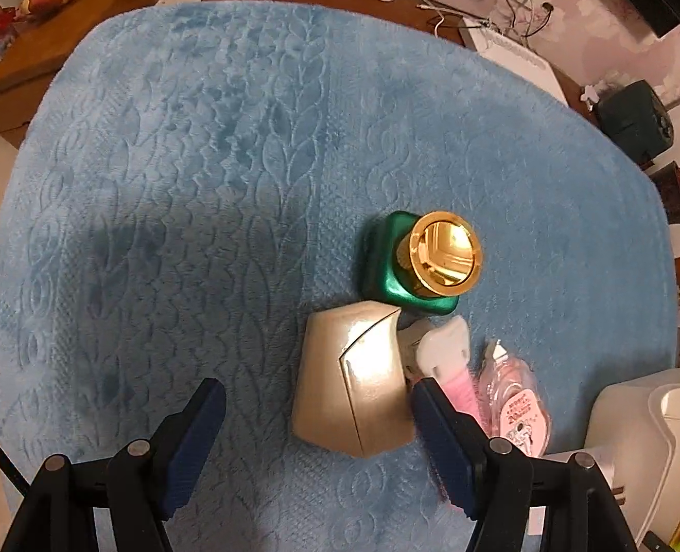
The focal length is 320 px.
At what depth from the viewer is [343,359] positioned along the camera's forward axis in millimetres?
108

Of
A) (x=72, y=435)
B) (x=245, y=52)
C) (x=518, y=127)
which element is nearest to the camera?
(x=72, y=435)

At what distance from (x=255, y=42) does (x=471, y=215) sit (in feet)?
0.524

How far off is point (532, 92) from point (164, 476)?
0.321 m

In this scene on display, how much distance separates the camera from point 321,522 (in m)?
0.118

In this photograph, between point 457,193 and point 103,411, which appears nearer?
point 103,411

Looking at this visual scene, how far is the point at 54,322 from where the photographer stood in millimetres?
103

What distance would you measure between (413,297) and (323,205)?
0.188 feet

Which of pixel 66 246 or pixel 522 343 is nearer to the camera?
pixel 66 246

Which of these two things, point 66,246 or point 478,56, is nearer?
point 66,246

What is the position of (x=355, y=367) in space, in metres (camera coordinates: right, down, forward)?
(0.006, 0.032, 0.109)

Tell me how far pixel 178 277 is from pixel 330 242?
6.7 cm

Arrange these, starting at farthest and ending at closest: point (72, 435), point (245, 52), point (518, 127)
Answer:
1. point (518, 127)
2. point (245, 52)
3. point (72, 435)

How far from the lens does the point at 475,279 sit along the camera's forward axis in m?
0.107

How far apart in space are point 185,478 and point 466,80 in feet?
0.841

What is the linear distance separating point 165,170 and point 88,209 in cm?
4.4

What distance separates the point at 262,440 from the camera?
11.9 cm

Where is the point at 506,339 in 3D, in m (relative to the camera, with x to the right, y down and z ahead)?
(0.090, 0.032, 0.152)

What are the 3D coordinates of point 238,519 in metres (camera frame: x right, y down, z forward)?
(-0.046, 0.113, 0.109)

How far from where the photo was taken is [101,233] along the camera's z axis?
0.115 metres

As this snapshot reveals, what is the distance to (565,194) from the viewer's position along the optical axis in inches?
7.20

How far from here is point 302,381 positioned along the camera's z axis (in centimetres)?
10.8

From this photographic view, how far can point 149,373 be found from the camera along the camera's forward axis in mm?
112
